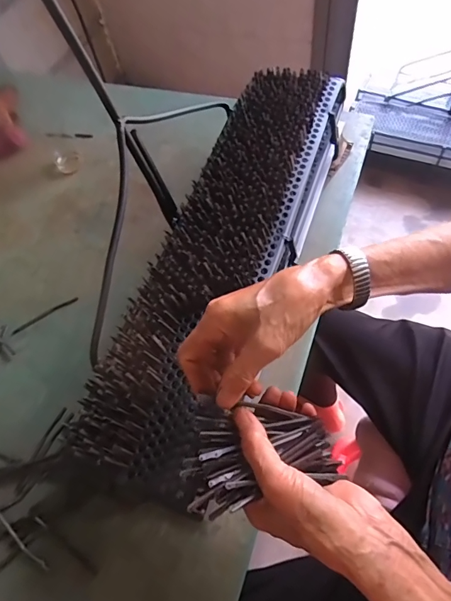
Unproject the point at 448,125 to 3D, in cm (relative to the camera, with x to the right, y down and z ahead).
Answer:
(71.6, -56.2, 132.2)

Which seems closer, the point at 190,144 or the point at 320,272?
the point at 320,272

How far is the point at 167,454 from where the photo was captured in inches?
14.83

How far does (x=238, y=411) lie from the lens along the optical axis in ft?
1.089

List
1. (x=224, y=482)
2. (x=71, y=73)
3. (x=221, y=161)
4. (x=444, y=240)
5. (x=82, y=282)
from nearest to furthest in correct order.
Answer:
1. (x=224, y=482)
2. (x=444, y=240)
3. (x=221, y=161)
4. (x=82, y=282)
5. (x=71, y=73)

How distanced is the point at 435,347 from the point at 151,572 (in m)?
0.421

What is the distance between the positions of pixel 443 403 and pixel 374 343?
11.5cm

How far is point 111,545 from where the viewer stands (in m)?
0.429

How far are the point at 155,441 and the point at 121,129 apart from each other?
0.303 meters

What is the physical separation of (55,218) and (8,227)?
8.4 cm

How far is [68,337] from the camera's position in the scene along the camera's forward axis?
1.807 ft

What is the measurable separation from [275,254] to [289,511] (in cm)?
27.3

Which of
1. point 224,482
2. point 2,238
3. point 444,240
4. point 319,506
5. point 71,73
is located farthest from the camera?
point 71,73

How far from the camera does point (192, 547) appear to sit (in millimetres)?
418

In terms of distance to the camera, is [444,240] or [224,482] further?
[444,240]

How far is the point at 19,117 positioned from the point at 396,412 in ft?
2.865

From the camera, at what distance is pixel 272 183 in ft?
1.659

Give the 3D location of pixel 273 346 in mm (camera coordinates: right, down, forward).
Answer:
(36, 34, 309)

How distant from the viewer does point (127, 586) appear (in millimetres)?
411

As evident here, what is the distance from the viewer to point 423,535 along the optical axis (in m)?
0.434

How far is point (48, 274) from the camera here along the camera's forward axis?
0.621 m

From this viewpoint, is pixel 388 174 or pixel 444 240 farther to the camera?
pixel 388 174

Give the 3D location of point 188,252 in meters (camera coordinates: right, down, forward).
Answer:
(-0.042, -0.054, 0.464)
